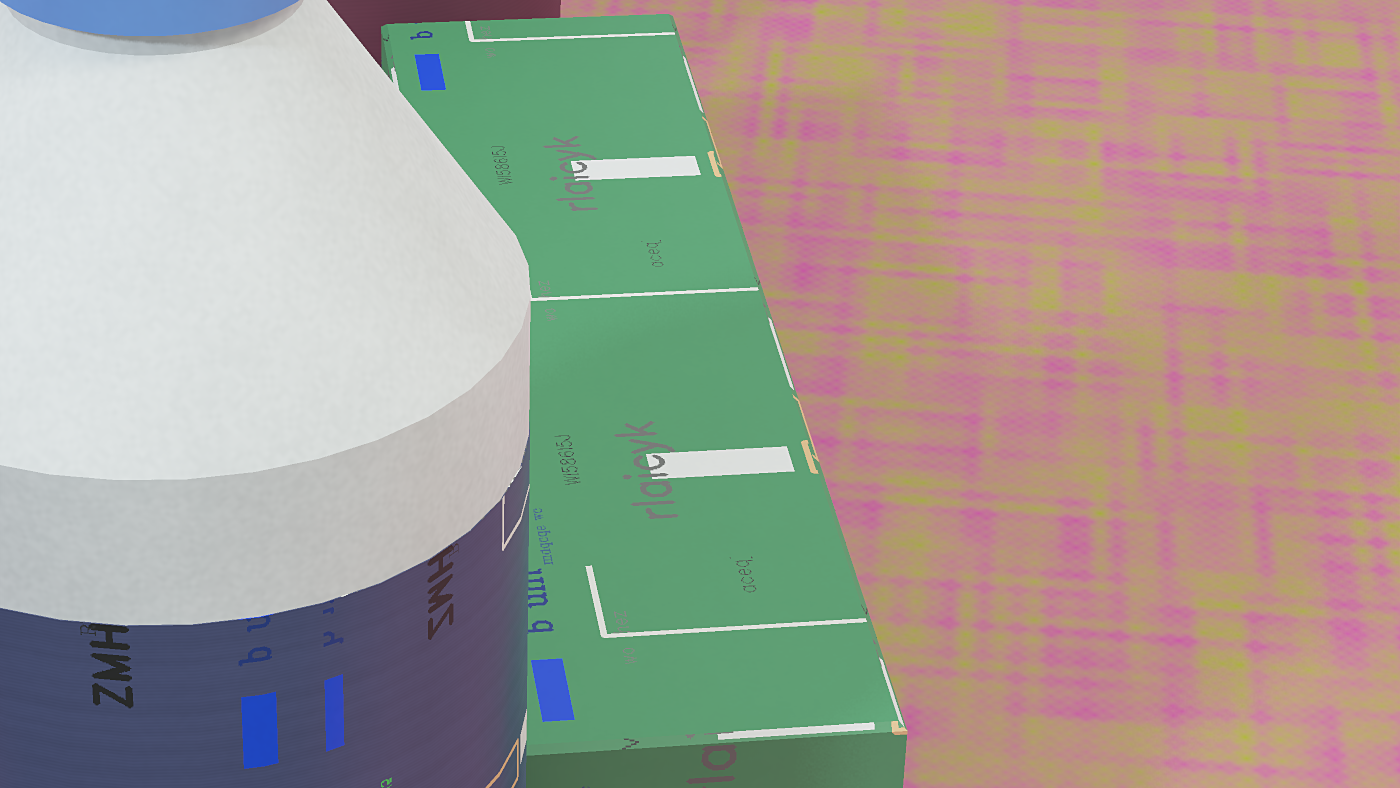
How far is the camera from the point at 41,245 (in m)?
0.311

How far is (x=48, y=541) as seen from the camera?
1.029ft

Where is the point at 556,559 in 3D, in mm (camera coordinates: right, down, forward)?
(-16, 19, 419)

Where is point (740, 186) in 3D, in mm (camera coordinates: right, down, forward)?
(6, -32, 573)

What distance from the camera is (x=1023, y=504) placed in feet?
1.639

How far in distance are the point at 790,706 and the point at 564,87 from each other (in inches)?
5.72

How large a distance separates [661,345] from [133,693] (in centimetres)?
14.9

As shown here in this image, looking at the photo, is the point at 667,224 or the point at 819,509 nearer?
the point at 819,509

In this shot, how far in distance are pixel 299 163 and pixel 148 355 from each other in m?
0.021

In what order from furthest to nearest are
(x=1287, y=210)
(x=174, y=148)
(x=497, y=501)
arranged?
(x=1287, y=210), (x=497, y=501), (x=174, y=148)

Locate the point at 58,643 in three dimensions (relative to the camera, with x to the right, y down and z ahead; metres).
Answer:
(-0.055, 0.021, 0.319)

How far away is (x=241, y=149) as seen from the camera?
31.3 centimetres

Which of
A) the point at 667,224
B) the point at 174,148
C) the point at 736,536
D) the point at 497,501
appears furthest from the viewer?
the point at 667,224

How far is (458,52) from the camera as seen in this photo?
1.724ft

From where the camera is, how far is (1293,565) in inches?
19.26

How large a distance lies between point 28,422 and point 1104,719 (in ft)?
0.611

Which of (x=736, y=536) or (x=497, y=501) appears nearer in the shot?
(x=497, y=501)

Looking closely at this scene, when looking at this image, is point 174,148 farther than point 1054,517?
No

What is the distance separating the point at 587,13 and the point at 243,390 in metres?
0.318

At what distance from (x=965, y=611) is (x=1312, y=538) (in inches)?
2.01

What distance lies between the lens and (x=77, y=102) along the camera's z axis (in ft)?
1.021

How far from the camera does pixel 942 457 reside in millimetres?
509

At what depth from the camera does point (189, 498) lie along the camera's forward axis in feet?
1.021
